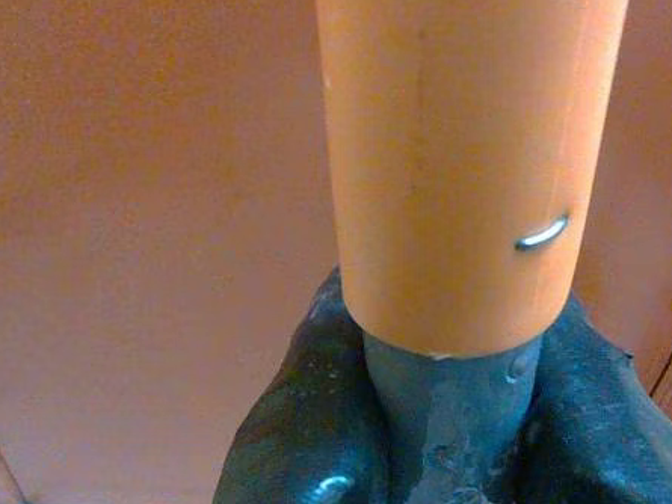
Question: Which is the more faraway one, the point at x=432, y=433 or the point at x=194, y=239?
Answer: The point at x=194, y=239.

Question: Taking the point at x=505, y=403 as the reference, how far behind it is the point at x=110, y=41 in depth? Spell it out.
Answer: Forty-two centimetres.

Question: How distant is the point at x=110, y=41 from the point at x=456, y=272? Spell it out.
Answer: Forty-nine centimetres.

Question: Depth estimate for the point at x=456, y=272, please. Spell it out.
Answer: Six centimetres.

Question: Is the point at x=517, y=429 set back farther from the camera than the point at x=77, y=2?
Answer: Nope.

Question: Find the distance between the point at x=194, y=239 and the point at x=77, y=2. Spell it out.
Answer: Twenty-one centimetres.

